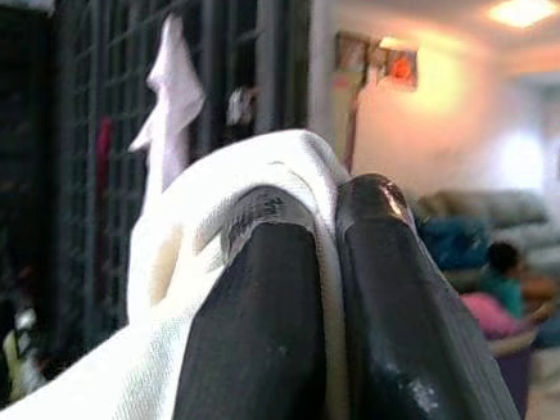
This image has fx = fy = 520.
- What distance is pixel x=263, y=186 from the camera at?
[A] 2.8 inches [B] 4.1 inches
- B
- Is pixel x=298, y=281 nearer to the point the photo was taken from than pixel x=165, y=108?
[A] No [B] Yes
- B
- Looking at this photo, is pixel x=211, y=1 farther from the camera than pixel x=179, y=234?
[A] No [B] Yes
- B
